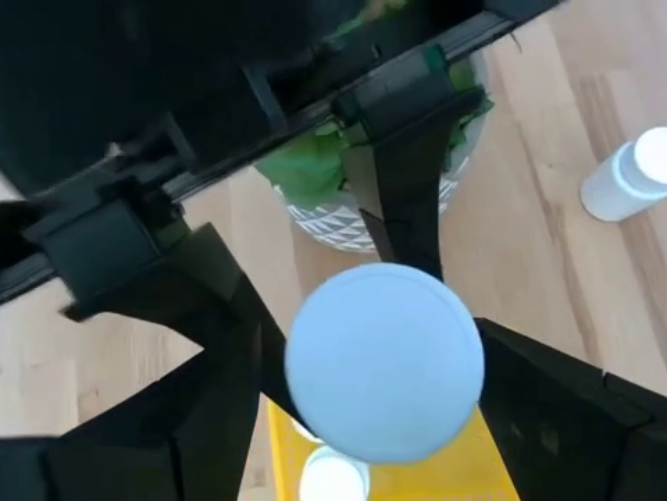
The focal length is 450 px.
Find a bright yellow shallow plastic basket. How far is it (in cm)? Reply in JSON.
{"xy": [462, 475], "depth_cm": 29.7}
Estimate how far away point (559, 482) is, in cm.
7.2
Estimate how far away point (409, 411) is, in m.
0.078
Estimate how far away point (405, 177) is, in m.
0.114
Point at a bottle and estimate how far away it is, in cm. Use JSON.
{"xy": [653, 164], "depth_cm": 26.1}
